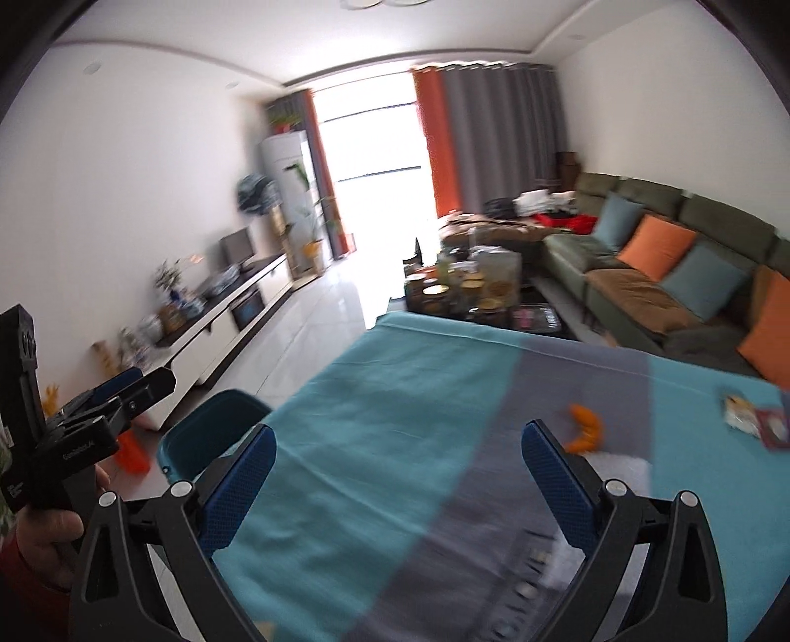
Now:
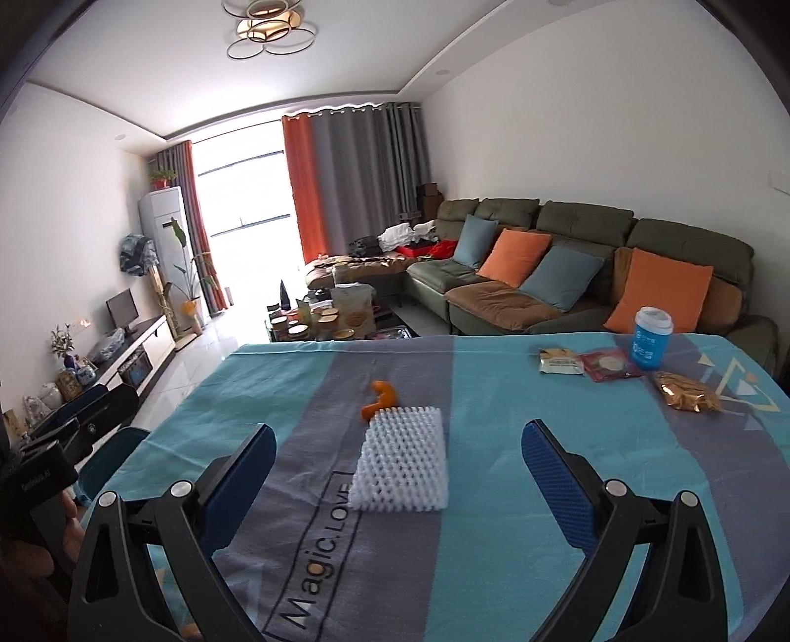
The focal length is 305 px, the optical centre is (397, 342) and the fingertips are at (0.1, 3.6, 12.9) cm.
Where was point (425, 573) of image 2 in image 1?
out of view
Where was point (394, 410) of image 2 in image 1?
[601, 455]
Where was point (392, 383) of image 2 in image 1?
[591, 411]
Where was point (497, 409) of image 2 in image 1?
[692, 469]
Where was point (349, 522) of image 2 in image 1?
[537, 602]
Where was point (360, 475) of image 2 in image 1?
[563, 544]
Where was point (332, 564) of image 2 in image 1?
out of view
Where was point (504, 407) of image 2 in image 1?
[698, 467]
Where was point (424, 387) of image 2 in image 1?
[625, 424]
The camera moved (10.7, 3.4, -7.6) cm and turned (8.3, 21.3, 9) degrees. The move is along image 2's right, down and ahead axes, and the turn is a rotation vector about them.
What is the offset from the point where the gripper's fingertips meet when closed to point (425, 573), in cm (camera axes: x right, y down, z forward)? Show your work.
Match in image 1: out of view, so can't triangulate
Depth by eye ≈ 16.2 cm
Right of the camera ≈ 1.9 cm
Down from the camera ≈ 15.6 cm
From the fingertips = (right, down, depth) - fingertips = (1.9, 15.6, 16.2) - (0.1, 3.6, 12.9) = (1.8, 12.0, 3.3) cm
Between the fingers? no
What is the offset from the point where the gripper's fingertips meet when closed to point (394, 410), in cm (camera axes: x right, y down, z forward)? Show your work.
Match in image 1: (601, 455)
Lens distortion: too large to triangulate
Depth by eye ≈ 31.8 cm
Right of the camera = (x - centre x) * depth / focal length = (394 - 397) * 31.8 / 305 = -0.3 cm
Down from the camera = (y - centre y) * depth / focal length = (410 - 342) * 31.8 / 305 = 7.1 cm
From the fingertips = (right, down, depth) - fingertips = (-0.3, 7.1, 31.8) - (0.1, 3.6, 12.9) = (-0.4, 3.5, 18.9) cm
Between the fingers? no
